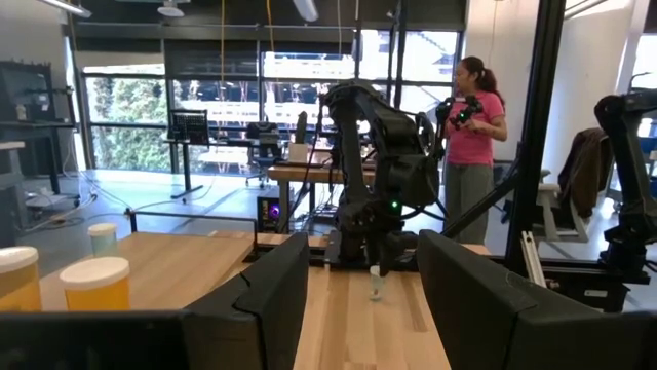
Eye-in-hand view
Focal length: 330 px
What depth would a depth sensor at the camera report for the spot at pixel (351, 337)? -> about 51.9 centimetres
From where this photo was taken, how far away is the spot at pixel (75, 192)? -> about 363.2 centimetres
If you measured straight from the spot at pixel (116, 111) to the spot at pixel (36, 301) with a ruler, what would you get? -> about 462.0 centimetres
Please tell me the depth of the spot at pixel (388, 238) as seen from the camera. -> about 54.7 centimetres
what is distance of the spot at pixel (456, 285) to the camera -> about 7.9 centimetres
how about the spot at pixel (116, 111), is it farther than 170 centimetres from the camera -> yep
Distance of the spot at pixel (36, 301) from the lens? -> about 29.3 centimetres
